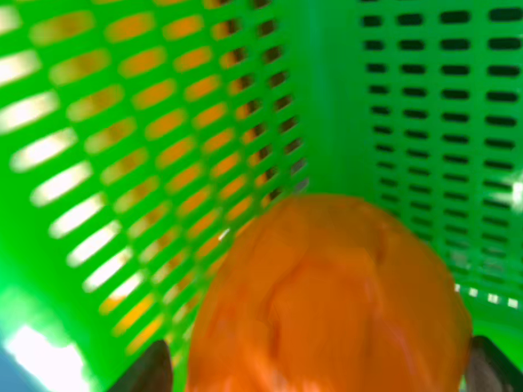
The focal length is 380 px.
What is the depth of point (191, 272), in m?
0.115
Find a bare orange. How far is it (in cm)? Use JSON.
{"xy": [324, 330], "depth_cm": 9.2}
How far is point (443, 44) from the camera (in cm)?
10.7
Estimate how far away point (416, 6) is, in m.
0.103
